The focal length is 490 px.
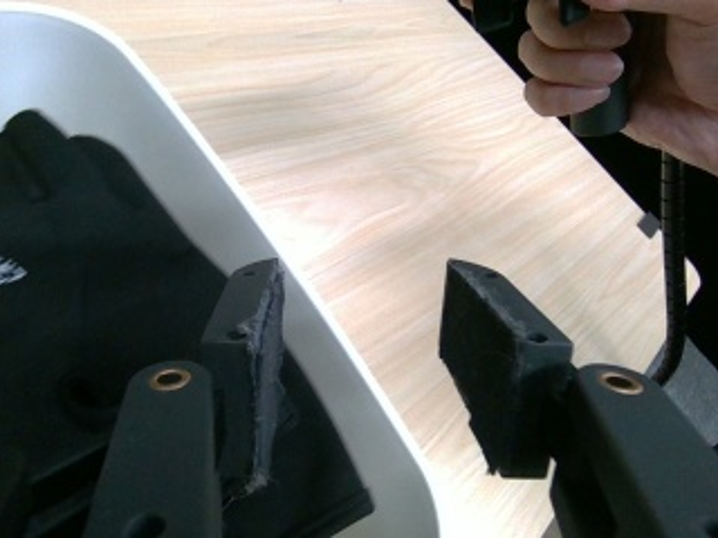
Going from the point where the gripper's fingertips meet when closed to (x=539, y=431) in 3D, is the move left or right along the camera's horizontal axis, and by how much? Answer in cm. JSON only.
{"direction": "right", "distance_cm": 2.7}

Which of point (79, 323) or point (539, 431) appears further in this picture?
point (79, 323)

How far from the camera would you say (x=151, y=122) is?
21.3 cm

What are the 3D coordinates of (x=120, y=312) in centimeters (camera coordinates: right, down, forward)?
(-7.7, 1.4, 15.1)

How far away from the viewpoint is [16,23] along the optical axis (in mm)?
192

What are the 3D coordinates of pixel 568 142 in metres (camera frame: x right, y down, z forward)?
(0.249, -0.151, 0.600)

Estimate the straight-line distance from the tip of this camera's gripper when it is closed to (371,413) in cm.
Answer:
8.1

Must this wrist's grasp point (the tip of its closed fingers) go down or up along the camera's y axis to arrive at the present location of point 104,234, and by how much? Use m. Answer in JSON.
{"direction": "up", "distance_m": 0.019}

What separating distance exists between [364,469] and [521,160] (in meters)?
0.424

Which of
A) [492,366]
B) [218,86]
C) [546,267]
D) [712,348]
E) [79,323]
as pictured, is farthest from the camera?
[712,348]

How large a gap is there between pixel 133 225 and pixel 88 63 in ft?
0.332

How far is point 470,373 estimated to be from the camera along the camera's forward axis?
0.298ft

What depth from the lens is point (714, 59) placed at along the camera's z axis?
0.214 m

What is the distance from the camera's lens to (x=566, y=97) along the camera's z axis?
24.3 cm

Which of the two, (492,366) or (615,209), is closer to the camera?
(492,366)

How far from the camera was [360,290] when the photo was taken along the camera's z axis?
0.330 meters

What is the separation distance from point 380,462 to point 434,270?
210 mm

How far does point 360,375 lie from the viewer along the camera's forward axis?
0.181 m

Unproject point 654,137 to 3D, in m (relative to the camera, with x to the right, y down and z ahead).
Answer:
(0.145, -0.065, 0.250)

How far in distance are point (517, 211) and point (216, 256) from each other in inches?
13.17

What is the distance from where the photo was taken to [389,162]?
417 mm

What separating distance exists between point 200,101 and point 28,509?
342 mm

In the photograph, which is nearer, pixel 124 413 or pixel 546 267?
pixel 124 413

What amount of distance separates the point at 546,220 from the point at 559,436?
0.446m

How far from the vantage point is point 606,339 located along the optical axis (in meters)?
0.434

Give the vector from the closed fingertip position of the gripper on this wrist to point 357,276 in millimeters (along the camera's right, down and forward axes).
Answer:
(-2, -2, 221)

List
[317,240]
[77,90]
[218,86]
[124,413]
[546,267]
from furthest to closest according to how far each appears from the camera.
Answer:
[546,267]
[218,86]
[317,240]
[77,90]
[124,413]
